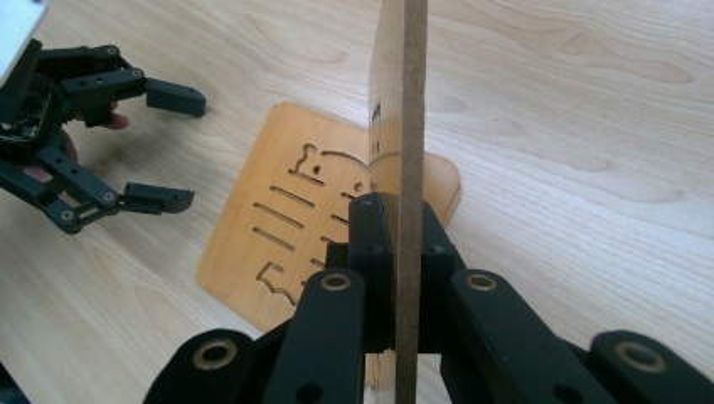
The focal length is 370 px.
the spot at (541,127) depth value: 8.1 inches.
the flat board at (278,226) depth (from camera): 9.4 inches.
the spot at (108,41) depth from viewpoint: 13.6 inches.
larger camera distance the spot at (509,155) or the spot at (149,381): The spot at (149,381).
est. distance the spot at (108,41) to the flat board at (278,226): 10.8 inches.
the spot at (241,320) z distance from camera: 9.5 inches.
